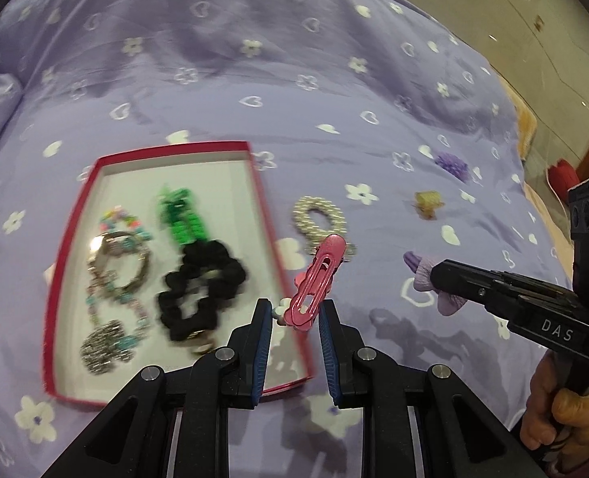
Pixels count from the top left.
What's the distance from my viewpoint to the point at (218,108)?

36.7 cm

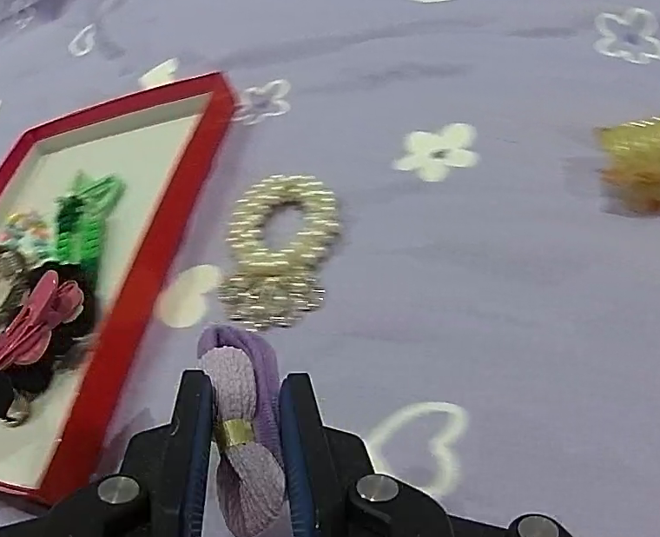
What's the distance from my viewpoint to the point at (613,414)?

16.1 cm

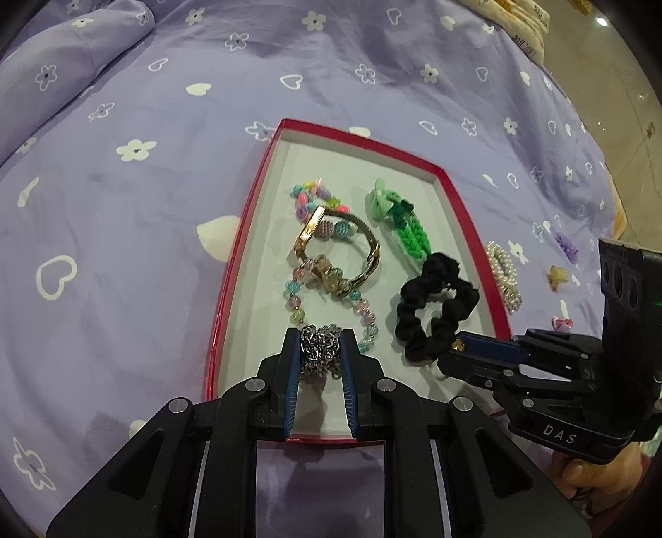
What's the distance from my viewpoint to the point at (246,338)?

13.9 cm

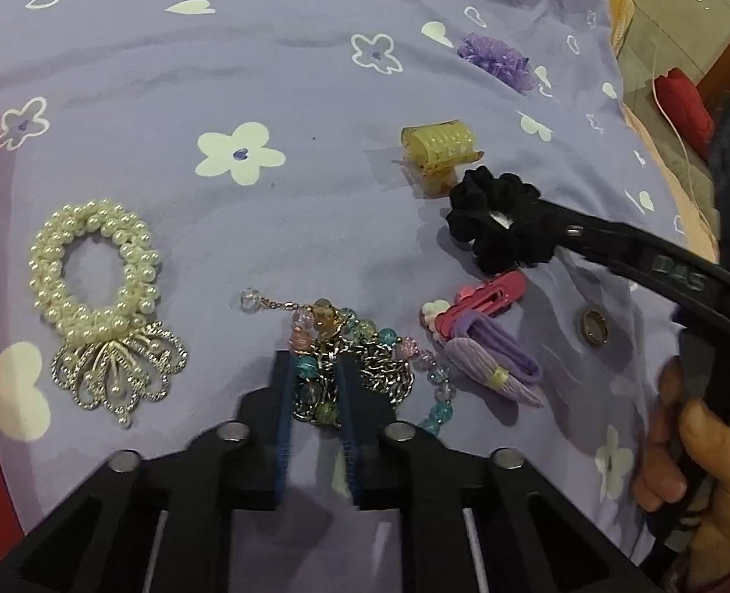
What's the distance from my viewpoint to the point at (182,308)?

11.9 cm

